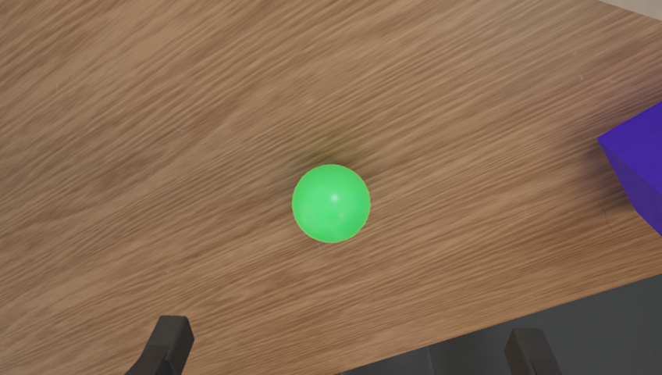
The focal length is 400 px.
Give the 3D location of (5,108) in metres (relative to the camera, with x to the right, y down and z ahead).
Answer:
(-0.163, -0.040, 0.199)

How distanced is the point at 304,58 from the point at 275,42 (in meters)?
0.015

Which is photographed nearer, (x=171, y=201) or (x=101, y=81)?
(x=101, y=81)

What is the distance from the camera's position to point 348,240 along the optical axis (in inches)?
9.57

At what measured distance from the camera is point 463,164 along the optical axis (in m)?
0.211

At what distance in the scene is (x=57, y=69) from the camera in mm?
187

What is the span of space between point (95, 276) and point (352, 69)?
0.219 m

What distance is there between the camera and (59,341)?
308mm

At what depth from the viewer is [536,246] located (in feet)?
0.796

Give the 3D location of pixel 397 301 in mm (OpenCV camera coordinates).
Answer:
(46, 79, 274)

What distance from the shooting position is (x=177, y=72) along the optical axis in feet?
0.612

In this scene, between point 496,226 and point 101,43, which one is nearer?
point 101,43

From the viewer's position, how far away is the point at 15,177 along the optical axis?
0.223 metres

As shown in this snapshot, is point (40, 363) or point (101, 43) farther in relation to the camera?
point (40, 363)

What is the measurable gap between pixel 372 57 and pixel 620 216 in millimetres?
173

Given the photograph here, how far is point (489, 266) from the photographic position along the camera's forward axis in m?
0.253

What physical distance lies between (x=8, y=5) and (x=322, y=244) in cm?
19.2

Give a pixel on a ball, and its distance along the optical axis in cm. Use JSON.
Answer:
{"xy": [331, 203], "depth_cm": 18.3}
